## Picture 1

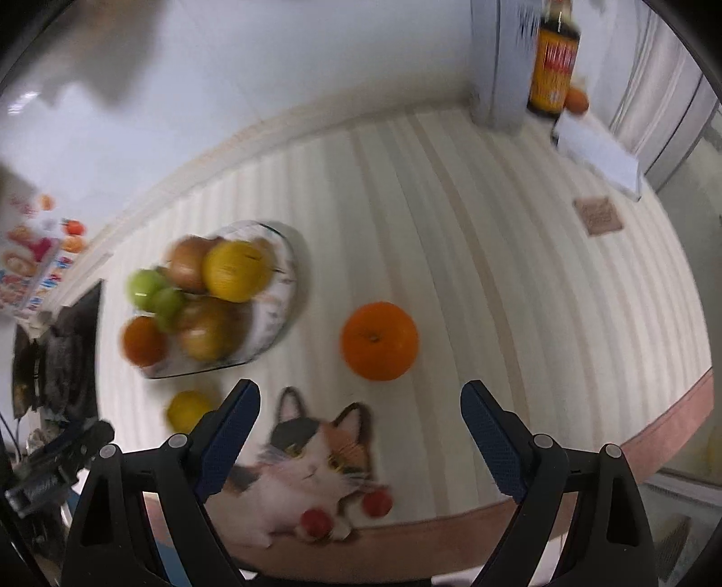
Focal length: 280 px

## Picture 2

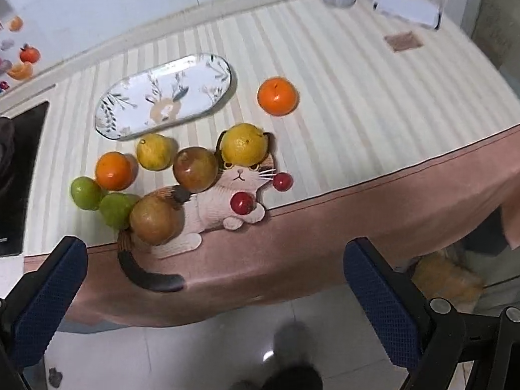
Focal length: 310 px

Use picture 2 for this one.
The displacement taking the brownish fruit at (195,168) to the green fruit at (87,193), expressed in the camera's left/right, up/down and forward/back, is 180 mm left, 45 mm down and 41 mm forward.
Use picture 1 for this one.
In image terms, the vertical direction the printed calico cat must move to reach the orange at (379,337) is up.
